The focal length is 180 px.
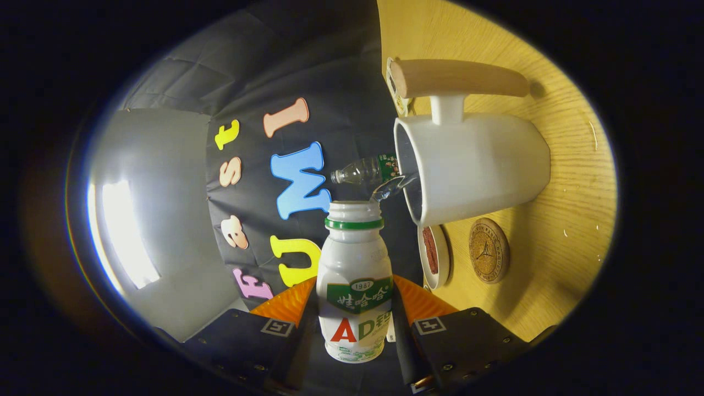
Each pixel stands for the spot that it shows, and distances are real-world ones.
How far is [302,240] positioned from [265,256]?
0.290 meters

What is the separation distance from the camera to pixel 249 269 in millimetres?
905

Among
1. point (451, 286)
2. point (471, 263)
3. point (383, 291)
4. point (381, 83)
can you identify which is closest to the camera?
point (383, 291)

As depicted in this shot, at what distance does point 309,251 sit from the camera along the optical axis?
79.7 centimetres

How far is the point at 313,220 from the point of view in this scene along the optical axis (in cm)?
78.7

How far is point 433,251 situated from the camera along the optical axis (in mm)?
270

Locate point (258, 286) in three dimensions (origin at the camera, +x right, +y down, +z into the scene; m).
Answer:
(-0.609, 0.580, 0.886)

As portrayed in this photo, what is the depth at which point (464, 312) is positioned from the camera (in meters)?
0.064

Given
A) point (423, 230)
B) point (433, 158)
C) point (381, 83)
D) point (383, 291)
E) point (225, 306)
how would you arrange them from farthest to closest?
point (225, 306)
point (381, 83)
point (423, 230)
point (383, 291)
point (433, 158)

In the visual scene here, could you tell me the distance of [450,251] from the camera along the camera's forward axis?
0.774 feet

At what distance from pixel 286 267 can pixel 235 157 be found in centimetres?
77.7

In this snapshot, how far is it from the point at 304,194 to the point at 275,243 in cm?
33.9

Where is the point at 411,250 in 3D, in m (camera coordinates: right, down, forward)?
(0.223, 0.216, 0.702)

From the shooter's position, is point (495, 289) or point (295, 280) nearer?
point (495, 289)

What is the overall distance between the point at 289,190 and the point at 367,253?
2.568ft

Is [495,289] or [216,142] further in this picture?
[216,142]

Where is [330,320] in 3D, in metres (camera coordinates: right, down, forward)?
(-0.018, 0.089, 0.096)

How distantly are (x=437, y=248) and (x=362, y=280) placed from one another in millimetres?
164

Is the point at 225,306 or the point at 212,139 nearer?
the point at 212,139

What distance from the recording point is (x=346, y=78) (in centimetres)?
67.9

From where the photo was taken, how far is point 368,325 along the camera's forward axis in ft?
0.318

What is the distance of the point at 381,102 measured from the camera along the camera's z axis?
2.227 ft

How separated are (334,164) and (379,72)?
1.963 ft
